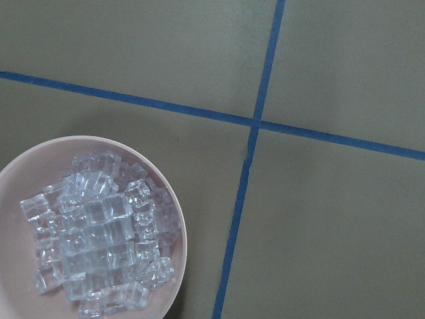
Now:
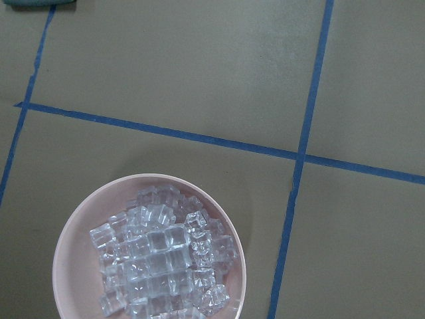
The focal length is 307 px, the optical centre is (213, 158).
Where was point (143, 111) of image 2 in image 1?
[85, 72]
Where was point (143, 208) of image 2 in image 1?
[78, 175]
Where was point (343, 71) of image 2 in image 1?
[302, 32]
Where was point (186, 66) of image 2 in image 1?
[134, 22]
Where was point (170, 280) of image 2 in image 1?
[109, 254]
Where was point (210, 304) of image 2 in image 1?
[152, 278]
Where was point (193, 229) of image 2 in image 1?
[135, 199]
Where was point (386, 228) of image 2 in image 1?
[341, 197]
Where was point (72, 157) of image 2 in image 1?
[7, 123]
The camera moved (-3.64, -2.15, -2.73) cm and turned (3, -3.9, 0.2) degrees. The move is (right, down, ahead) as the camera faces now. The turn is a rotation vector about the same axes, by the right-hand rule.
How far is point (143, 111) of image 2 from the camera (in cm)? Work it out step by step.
Same point in image 1: (85, 72)
Lens distortion: small
Without the rotation = (85, 72) rotated by (-3, 3.9, -0.2) degrees = (110, 91)
Shift in x = 110 − 143 = -33 px
Pixels from centre = 110 − 213 = -103 px
Depth = (focal length × move right − pixels from centre × move ahead) ÷ shift = (307 × (-3.64) − (-103) × (-2.73)) ÷ (-33) = (-1117.48 − 281.19) ÷ (-33) = -1398.67 ÷ (-33) = 42.4 cm
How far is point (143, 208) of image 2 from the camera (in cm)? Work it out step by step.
Same point in image 1: (78, 175)
Lens distortion: small
Without the rotation = (78, 175) rotated by (-3, 3.9, -0.2) degrees = (102, 191)
Shift in x = 102 − 143 = -41 px
Pixels from centre = 102 − 213 = -111 px
Depth = (focal length × move right − pixels from centre × move ahead) ÷ shift = (307 × (-3.64) − (-111) × (-2.73)) ÷ (-41) = (-1117.48 − 303.03) ÷ (-41) = -1420.51 ÷ (-41) = 34.6 cm
